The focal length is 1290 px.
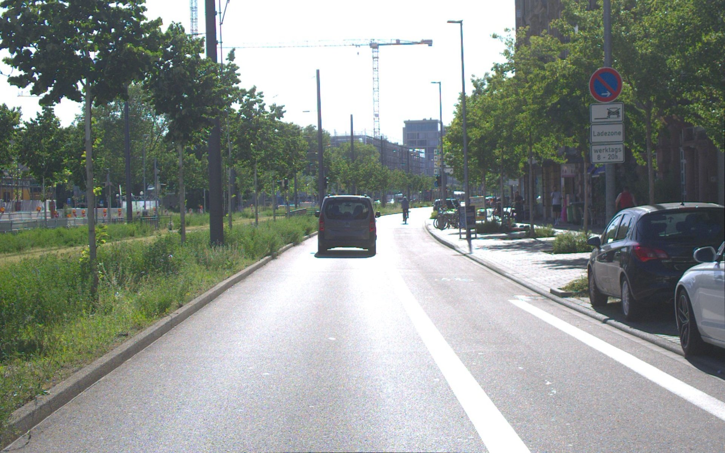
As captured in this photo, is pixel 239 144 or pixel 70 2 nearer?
pixel 70 2

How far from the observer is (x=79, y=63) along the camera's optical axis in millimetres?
17230

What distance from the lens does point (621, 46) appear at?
27.9 meters

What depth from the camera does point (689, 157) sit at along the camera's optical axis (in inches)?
1784

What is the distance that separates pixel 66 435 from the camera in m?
8.39

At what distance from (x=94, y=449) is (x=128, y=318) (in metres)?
6.69

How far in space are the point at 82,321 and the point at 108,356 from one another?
10.7 feet

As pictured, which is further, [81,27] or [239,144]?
[239,144]

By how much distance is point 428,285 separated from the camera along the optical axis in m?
24.3

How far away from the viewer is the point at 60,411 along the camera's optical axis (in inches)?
362

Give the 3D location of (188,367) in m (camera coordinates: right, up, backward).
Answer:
(-1.58, -1.34, -11.94)

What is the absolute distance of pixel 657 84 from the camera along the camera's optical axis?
26830 millimetres

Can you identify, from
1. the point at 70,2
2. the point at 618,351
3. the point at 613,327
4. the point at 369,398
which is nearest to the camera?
the point at 369,398

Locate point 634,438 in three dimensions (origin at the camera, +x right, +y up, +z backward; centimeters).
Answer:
(180, -142, -850)

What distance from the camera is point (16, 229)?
51452 millimetres

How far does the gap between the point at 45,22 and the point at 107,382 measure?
802 centimetres

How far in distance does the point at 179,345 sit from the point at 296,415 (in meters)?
4.67

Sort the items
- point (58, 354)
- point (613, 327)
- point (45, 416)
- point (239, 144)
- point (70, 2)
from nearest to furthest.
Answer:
point (45, 416)
point (58, 354)
point (613, 327)
point (70, 2)
point (239, 144)

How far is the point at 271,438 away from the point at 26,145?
41.1 m

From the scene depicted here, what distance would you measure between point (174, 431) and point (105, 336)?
525cm

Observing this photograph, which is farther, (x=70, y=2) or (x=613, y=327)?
(x=70, y=2)

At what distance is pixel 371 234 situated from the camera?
127 ft

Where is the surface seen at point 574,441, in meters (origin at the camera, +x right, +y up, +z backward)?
(1.37, -1.39, -8.27)
